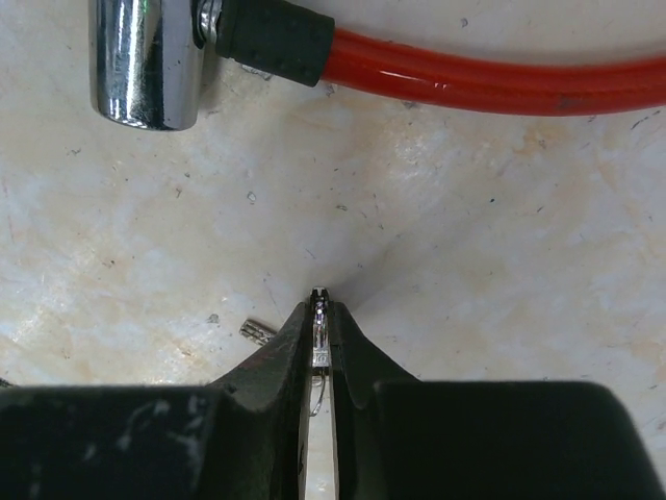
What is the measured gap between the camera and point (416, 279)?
0.477 feet

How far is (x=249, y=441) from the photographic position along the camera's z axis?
0.143 ft

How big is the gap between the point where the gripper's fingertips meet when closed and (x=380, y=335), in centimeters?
2.7

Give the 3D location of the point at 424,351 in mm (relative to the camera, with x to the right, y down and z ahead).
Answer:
(36, 39, 163)

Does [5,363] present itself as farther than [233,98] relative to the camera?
Yes

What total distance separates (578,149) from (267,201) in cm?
9.7

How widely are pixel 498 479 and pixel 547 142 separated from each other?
0.117m

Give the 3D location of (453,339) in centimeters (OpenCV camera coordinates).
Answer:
(4.7, 3.4, 16.0)

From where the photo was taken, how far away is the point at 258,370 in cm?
8.4

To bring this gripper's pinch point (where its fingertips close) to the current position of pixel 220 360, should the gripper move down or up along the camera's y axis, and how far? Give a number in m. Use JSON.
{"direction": "down", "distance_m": 0.023}

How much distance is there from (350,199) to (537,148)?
0.059 metres

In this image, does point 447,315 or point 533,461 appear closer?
point 533,461

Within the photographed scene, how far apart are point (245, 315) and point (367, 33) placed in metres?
0.101

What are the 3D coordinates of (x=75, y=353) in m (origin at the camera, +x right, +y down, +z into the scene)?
(-0.102, 0.040, 0.159)

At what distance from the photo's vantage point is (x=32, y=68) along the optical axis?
108mm

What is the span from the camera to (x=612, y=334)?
0.529ft

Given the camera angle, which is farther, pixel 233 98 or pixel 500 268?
pixel 500 268

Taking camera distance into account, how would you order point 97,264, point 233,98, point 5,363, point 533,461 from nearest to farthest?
point 533,461 < point 233,98 < point 97,264 < point 5,363

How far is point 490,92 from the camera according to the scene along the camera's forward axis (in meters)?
0.105

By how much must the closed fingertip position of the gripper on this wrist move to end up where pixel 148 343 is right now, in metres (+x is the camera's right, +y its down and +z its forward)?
(-0.068, 0.015, 0.008)

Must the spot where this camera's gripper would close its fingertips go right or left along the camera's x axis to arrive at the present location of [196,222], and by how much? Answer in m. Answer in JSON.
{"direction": "left", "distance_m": 0.041}

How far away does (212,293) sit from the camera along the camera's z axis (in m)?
0.146

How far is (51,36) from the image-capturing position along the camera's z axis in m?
0.105

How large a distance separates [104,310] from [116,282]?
1.5 centimetres

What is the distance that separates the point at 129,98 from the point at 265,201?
4.9 cm

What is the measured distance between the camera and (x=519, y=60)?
0.110 metres

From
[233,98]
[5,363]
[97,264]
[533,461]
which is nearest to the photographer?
[533,461]
